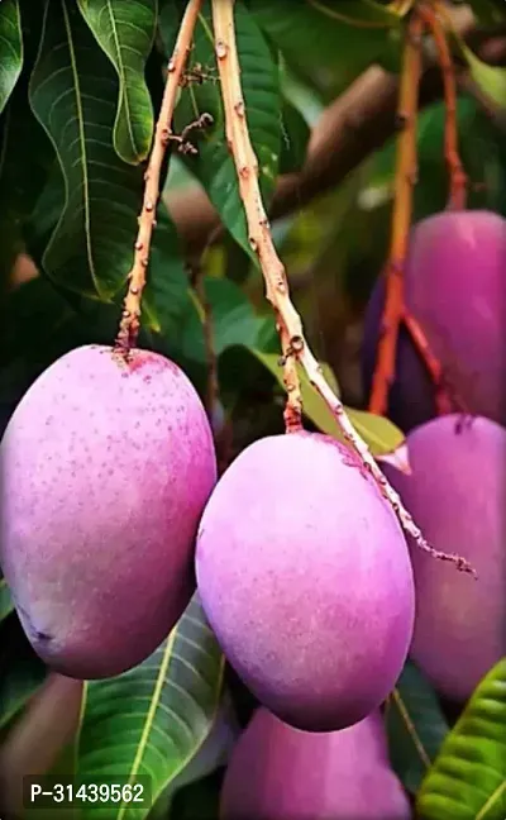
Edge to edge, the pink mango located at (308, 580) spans 7 cm.
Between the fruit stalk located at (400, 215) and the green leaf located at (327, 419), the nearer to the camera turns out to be the green leaf.
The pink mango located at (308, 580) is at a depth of 65 cm.
